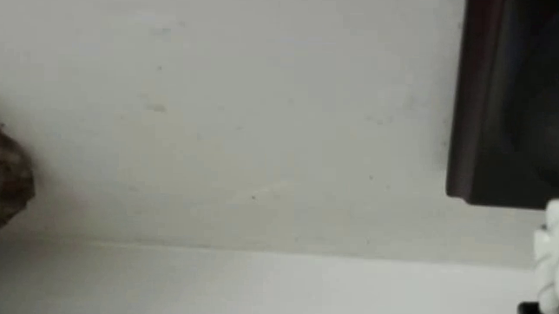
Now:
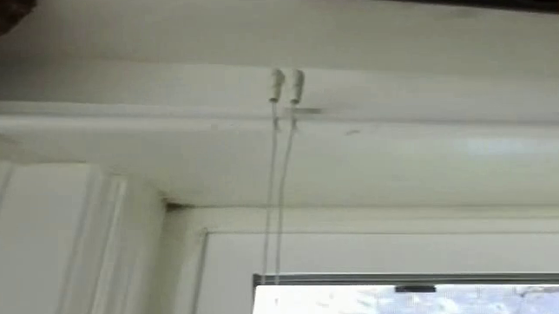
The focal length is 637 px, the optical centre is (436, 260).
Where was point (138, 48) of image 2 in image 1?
[201, 230]
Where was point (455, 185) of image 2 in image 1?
out of view
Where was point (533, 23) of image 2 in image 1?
out of view
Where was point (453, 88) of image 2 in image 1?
out of view
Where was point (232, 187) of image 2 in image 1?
out of view
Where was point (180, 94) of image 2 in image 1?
[261, 309]
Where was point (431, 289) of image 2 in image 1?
out of view
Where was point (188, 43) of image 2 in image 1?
[277, 230]
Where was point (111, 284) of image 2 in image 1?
out of view
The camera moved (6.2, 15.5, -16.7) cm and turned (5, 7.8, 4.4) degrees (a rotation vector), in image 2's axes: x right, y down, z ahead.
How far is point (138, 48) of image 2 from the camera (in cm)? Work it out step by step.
Match in image 1: (201, 230)
Lens distortion: small
Corrected for the turn = (201, 230) rotated by (-5, -7.8, -4.4) degrees = (97, 308)
Shift in y = 308 - 48 = 260 px
Pixels from centre = 308 - 260 = 48 px
Depth = (focal length · move down - pixels from centre · move ahead) / shift = (637 · 15.5 - 48 · (-16.7)) / 260 = (9873.5 - (-801.6)) / 260 = 10675.1 / 260 = 41.1 cm
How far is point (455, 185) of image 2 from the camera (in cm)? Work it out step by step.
Match in image 1: out of view, so can't triangulate
Depth by eye ≈ 44.2 cm
